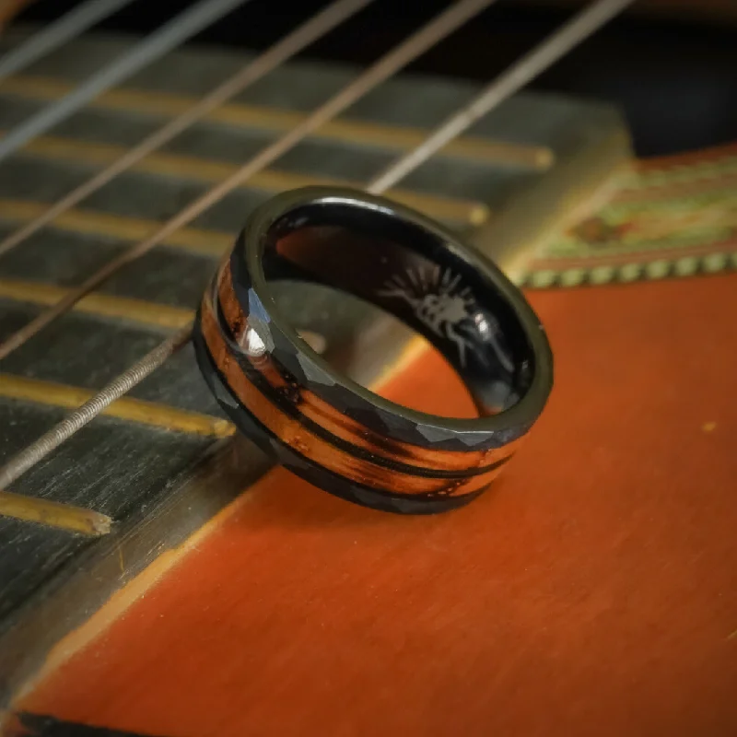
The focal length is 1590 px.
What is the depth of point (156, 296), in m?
0.11
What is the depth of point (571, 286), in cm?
11.7
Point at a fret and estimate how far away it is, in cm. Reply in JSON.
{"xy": [258, 181], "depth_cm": 12.5}
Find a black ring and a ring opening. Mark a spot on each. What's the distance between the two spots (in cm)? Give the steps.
Black ring: at (341, 405), depth ~ 8.8 cm
Ring opening: at (411, 288), depth ~ 10.5 cm
Offset in the image plane ~ 0.8 cm
Depth offset = 10.5 - 8.8 = 1.7 cm
Distance = sqrt(offset in the image plane**2 + depth offset**2) = sqrt(0.8**2 + 1.7**2) = 1.9 cm
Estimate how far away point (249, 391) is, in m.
0.09
